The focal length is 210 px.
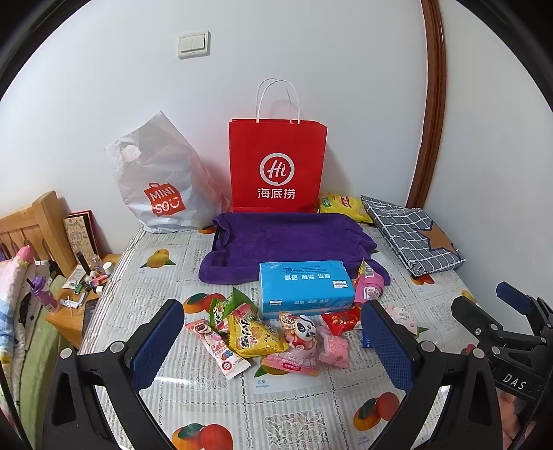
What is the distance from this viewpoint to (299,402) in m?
0.22

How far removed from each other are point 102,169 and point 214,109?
432 mm

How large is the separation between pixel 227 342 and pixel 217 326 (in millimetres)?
29

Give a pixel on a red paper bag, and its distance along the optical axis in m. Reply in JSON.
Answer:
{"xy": [277, 163], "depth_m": 0.484}

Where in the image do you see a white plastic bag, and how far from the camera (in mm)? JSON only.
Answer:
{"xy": [159, 187], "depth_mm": 436}

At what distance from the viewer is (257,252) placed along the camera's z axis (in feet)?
1.55

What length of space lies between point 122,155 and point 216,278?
1.103 ft

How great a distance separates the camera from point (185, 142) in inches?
16.78

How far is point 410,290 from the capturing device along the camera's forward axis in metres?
0.39

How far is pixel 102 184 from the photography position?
21.45 inches

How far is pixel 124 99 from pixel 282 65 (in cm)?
47.1

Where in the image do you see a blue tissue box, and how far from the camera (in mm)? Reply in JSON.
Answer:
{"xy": [306, 286], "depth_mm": 327}

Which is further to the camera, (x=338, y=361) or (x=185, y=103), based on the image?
(x=185, y=103)

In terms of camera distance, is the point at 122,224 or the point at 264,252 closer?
the point at 264,252

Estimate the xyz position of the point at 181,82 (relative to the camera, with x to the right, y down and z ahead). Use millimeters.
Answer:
(-251, -436, 424)

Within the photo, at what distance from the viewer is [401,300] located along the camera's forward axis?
0.37m

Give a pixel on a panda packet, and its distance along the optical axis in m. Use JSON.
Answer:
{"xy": [300, 332], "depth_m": 0.262}

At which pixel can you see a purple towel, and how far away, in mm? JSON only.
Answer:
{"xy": [290, 242], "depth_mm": 511}

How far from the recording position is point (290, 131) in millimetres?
437

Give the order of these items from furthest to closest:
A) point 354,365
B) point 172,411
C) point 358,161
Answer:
point 358,161 > point 354,365 > point 172,411

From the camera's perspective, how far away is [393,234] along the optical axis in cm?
49.3

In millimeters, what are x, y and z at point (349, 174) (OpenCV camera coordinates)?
(256, -219, 649)

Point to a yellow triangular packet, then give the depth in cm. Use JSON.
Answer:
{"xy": [252, 336], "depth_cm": 26.1}
